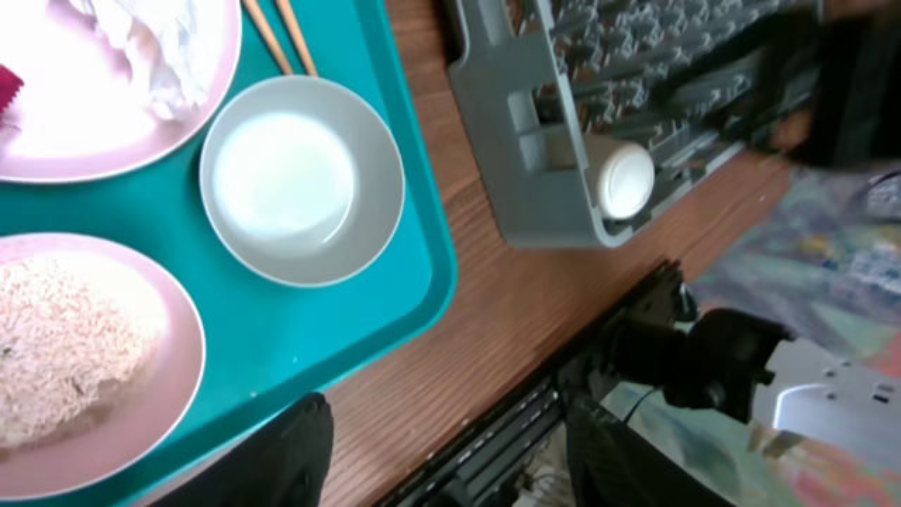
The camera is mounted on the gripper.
Work out whether, in its camera frame, the gripper shifts up or down to point straight at the pink bowl @ (54, 469).
(A) down
(B) up
(A)
Along the gripper's pointing direction, how far is the fingertip plane from the pink bowl @ (54, 469)?
(A) 2.7cm
(B) 1.5cm
(C) 4.7cm
(D) 8.3cm
(D)
If you want to line up with the pink bowl @ (54, 469), is it a left or a right move?
(A) left
(B) right
(A)
